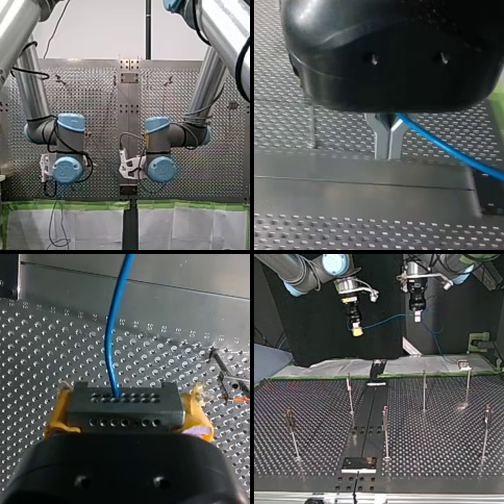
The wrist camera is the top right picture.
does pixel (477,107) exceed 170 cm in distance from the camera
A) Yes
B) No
B) No
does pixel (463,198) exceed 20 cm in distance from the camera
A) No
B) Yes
B) Yes
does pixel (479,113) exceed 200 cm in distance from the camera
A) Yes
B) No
B) No
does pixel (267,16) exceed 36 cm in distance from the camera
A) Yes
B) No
A) Yes
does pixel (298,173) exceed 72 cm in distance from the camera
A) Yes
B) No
B) No
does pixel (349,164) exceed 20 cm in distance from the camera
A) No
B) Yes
B) Yes
